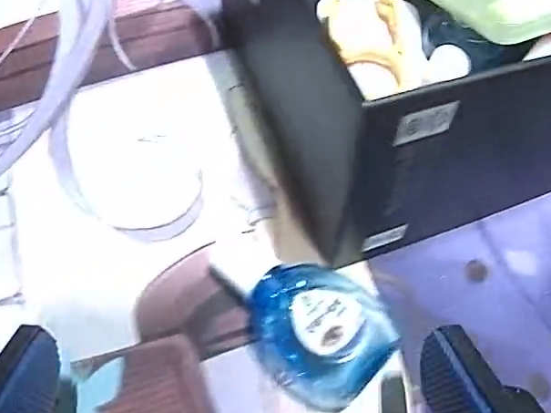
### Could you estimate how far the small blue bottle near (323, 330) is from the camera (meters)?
around 0.132 m

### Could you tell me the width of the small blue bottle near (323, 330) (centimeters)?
around 2.8 cm

